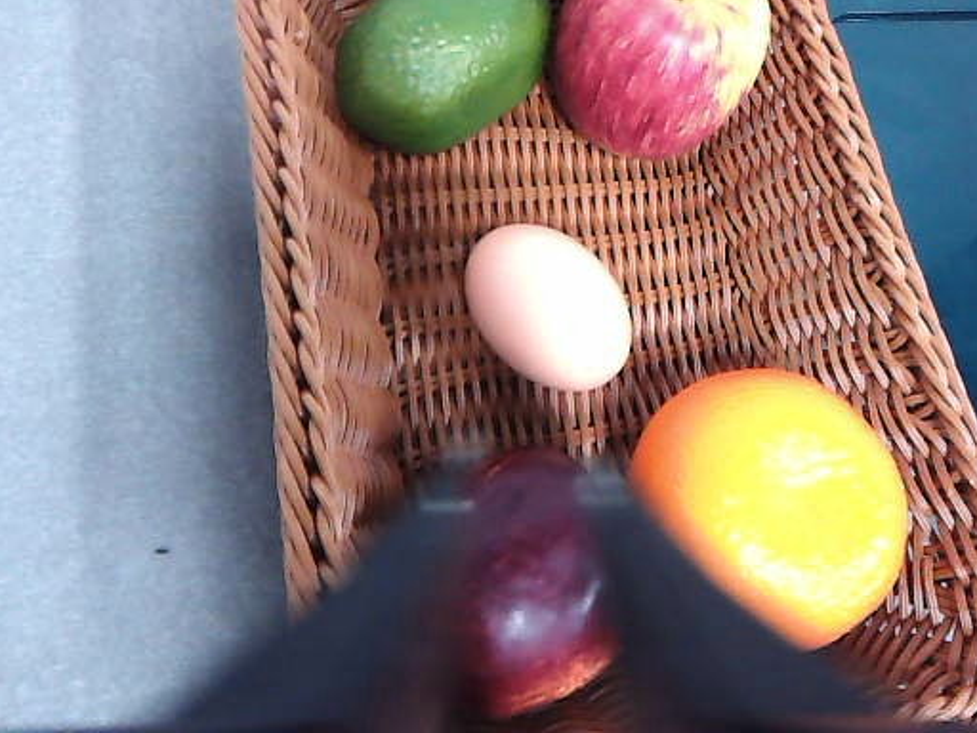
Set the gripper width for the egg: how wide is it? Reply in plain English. For the egg, the width is 5.9 cm.
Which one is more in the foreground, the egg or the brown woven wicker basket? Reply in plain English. Of the egg and the brown woven wicker basket, the one in front from the camera's view is the egg.
